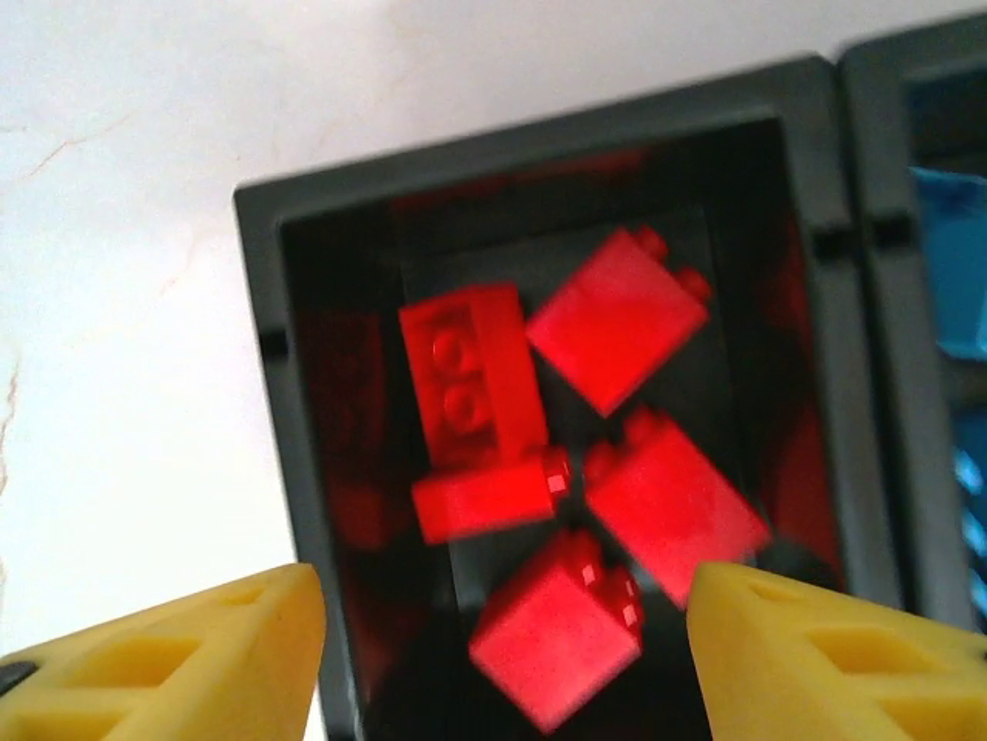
(1) Of the left or right border of the picture, which does the red two-by-three studded plastic brick @ (656,493) sit away from?
Solution: Left.
(2) Suppose the photo fades out column by column, beginning on the right. Is the black bin @ (728,162) gone before the middle of the picture?
Solution: Yes.
